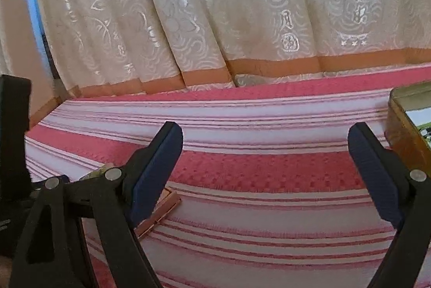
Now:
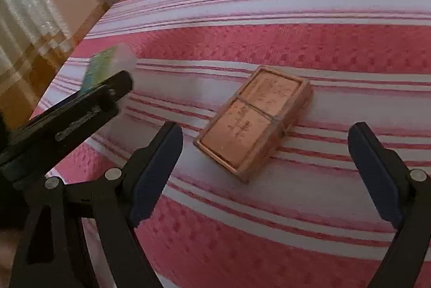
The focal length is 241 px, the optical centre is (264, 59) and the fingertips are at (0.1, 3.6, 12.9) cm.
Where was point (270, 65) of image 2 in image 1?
[178, 182]
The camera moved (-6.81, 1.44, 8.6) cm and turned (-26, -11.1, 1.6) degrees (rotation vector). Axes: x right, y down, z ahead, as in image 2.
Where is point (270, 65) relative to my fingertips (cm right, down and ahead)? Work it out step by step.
In image 1: (178, 182)
Lens distortion: too large to triangulate
Estimated depth: about 19.3 cm
Right of the camera = (x - centre x) * depth / focal length = (270 - 264) * 19.3 / 241 = 0.5 cm
Down from the camera = (y - centre y) * depth / focal length = (65 - 59) * 19.3 / 241 = 0.5 cm
From the fingertips = (right, down, depth) - fingertips = (0.5, 0.5, 19.3) - (0.1, 3.6, 12.9) = (0.4, -3.1, 6.4) cm
Between the fingers? no
